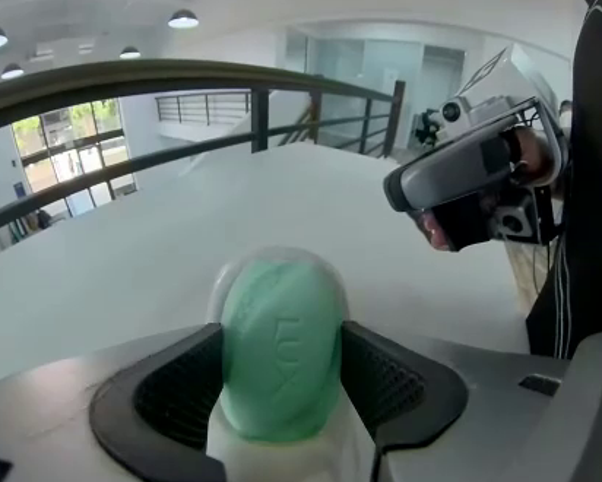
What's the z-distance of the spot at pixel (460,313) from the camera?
22.2 centimetres
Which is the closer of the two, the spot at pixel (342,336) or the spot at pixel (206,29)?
The spot at pixel (342,336)
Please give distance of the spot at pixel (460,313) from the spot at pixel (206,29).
653.1 centimetres
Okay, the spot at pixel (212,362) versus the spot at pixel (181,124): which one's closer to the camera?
The spot at pixel (212,362)
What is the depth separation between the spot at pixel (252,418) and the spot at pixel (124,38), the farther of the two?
332.2 centimetres
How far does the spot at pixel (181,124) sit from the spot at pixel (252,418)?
748.5 centimetres
